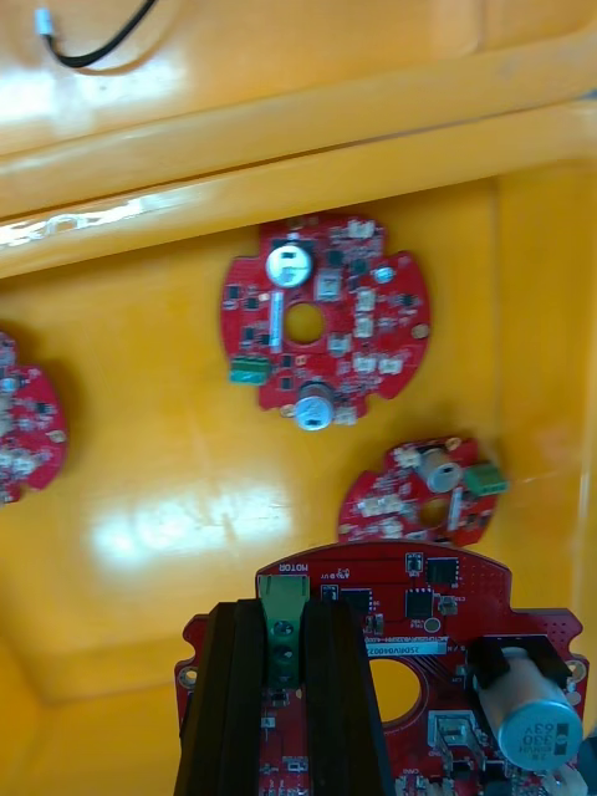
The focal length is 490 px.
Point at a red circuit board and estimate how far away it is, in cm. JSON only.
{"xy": [392, 332], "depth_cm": 20.8}
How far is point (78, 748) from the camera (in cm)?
29.6
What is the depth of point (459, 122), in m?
0.131
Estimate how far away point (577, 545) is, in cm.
19.7
